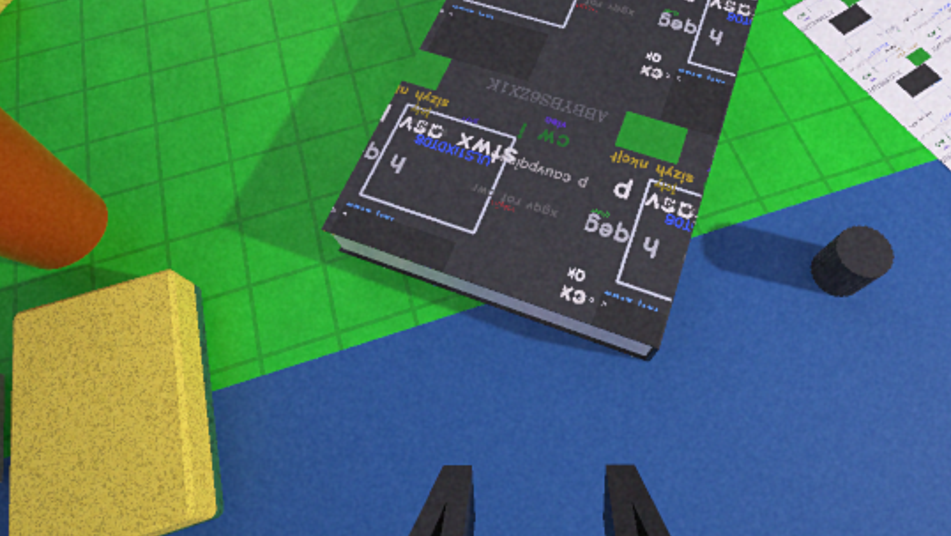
To line the gripper up with the book, it should move 1.2 cm right and 0.2 cm up.
To grasp the cup, the jaws have to slide left.
Relative to the end effector, the sponge near column 110, row 423 falls on the left.
